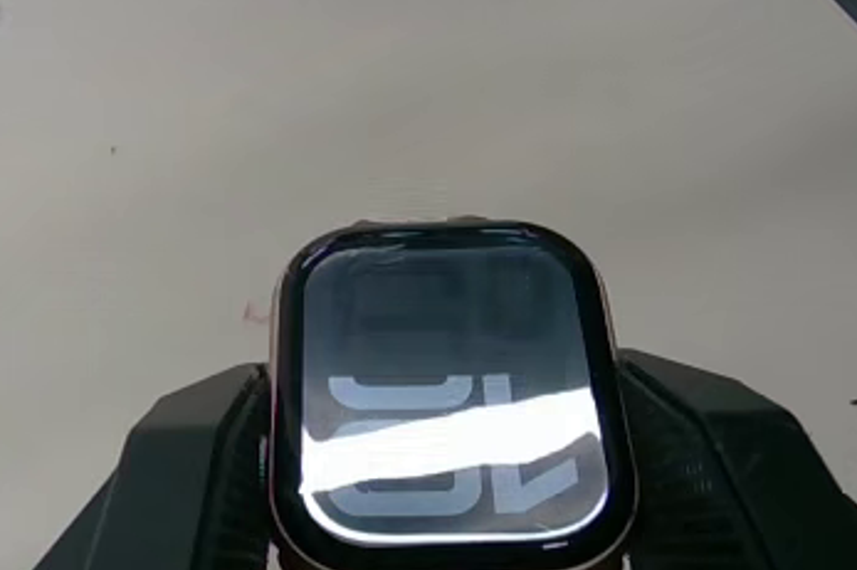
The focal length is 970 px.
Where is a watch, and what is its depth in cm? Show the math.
Location: (453, 479)
Opposite edges: (282, 564), (623, 547)
Span in the image = √((623 − 282)² + (564 − 547)²) = 341 px
Real span ≈ 2.9 cm
Distance from the camera = focal length × real span / span in the image = 970 × 2.9 / 341 = 8.2 cm
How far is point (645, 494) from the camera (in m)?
0.088
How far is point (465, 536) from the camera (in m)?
0.082
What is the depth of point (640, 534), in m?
0.089
